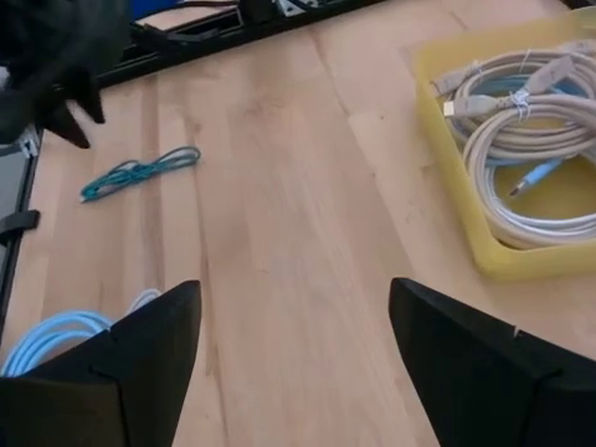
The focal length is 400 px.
(1) How much lateral travel brings the tool tip in line with the yellow tray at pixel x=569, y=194, in inches? Answer in JSON. Positive means right.
Solution: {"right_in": 10.9}
(2) Along the approach direction, how far must the gripper still advance to reach the yellow tray, in inches? Answer in JSON.
Solution: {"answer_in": 10.1}
